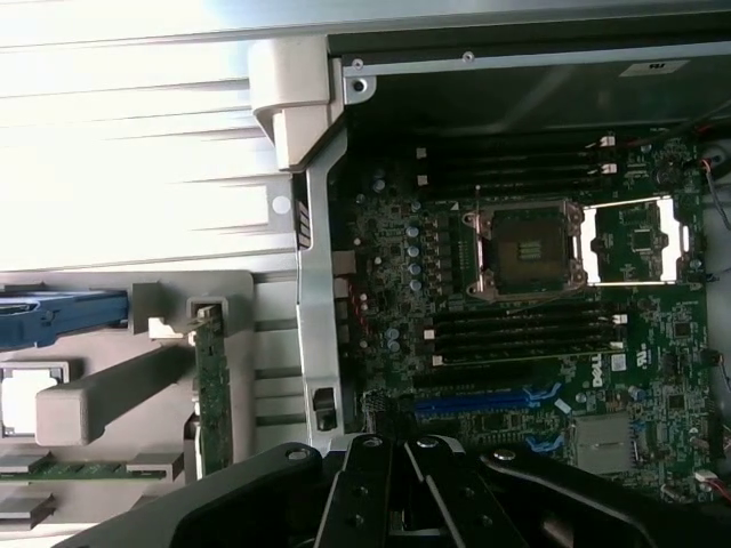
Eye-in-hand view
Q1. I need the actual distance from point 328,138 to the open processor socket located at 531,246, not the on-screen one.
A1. 20.7 cm

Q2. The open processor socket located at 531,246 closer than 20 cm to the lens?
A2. No

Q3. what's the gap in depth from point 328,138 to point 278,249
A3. 15.8 cm

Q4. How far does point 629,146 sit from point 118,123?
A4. 40.4 cm

